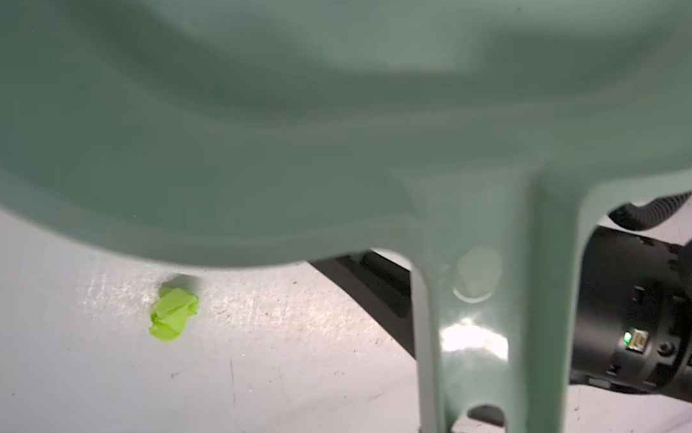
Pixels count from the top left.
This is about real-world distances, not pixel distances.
Measure the straight-line distance from the spot at [429, 290] to the spot at [73, 278]. Answer: 9.1 inches.
Under 1.9 inches from the camera, the spot at [429, 290]? Yes or no? Answer: No.
What's the camera depth reading for the spot at [214, 372]? Answer: 11.0 inches.
Give the depth of the spot at [259, 425] relative to the camera. Answer: 11.6 inches.
I need to know which of the spot at [529, 370] and the spot at [65, 421] is farther from the camera. Answer: The spot at [65, 421].
